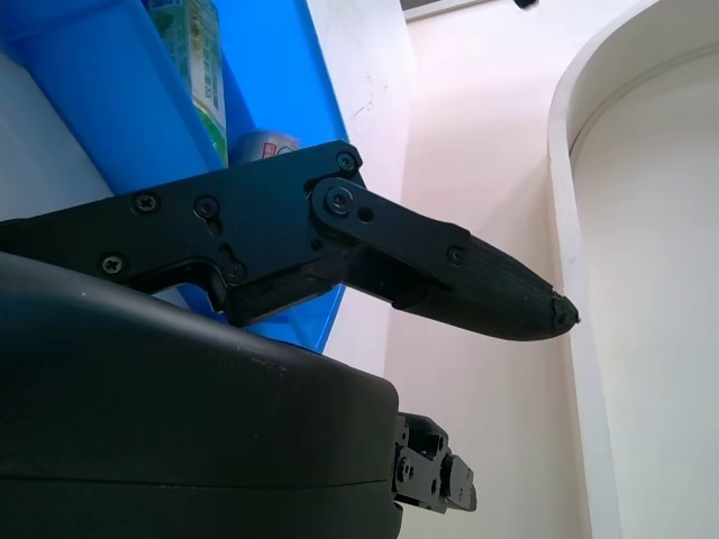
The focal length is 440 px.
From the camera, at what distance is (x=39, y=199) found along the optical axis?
0.191 metres

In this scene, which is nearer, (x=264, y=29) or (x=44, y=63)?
(x=44, y=63)

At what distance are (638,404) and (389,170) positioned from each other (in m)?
0.526

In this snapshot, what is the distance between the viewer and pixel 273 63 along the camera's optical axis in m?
0.328

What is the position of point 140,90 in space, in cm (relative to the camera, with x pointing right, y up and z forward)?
(-9.5, 7.5, 18.3)

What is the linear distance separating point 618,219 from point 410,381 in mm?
478

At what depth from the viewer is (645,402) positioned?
0.671 m

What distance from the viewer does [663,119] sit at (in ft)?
2.716

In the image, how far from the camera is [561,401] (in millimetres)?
715

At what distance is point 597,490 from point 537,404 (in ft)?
0.623

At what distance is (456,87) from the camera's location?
1.051 meters

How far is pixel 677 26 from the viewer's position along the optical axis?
79.5 centimetres

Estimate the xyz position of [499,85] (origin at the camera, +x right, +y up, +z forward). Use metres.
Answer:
(0.300, 0.426, 1.012)

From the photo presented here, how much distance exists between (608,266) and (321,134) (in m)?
0.621

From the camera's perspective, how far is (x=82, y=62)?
178 mm

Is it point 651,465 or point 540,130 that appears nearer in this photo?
point 651,465

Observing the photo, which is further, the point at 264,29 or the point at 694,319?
the point at 694,319
